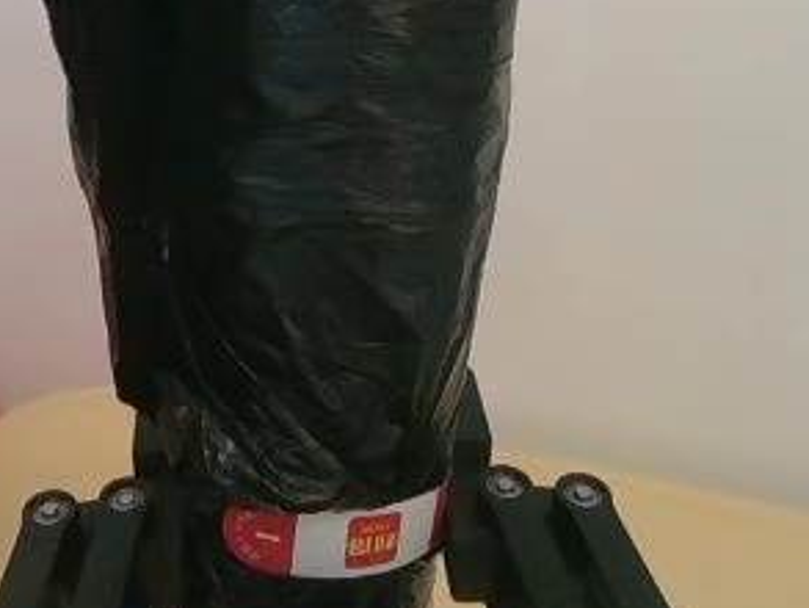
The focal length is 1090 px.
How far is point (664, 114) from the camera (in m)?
0.38
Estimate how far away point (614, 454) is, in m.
0.42
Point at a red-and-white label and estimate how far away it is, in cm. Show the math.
Pixel: (332, 537)
Opposite edges: (229, 549), (440, 529)
Size in pixels = sqrt((440 - 229)^2 + (549 - 529)^2) = 212 px
Actual size ≈ 2.7 cm
Distance = focal length * actual size / size in pixels = 1090 * 2.7 / 212 = 13.9 cm
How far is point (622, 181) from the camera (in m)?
0.39
